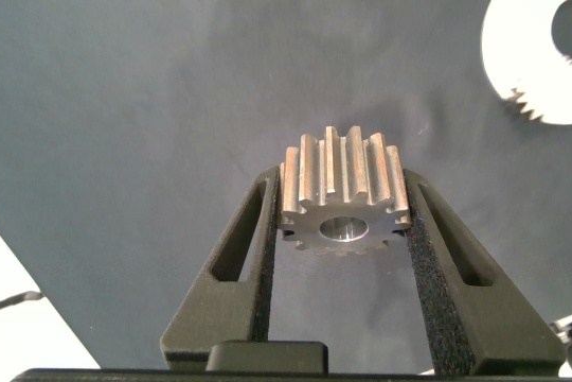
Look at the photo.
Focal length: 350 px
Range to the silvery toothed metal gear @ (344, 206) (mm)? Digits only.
104
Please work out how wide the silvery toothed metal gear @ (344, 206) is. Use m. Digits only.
0.038
